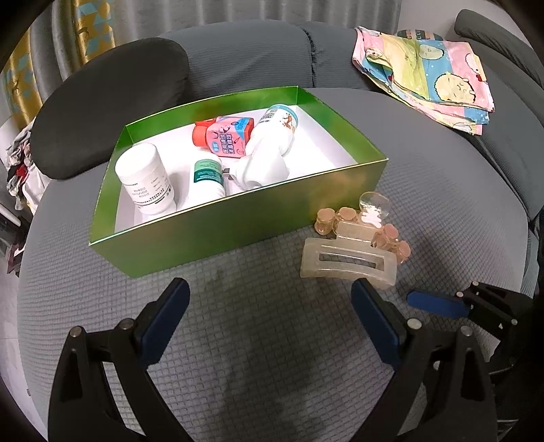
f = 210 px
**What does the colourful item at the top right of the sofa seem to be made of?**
It seems to be made of soft fabric.

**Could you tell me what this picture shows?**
An open box holding several containers sits on a dark sofa, with a brown object in front of it, a colourful cloth behind it and black robot parts in view.

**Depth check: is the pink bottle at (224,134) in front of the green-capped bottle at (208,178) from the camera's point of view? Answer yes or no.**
no

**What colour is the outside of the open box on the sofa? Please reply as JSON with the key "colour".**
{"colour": "green"}

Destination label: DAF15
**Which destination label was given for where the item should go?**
DAF15

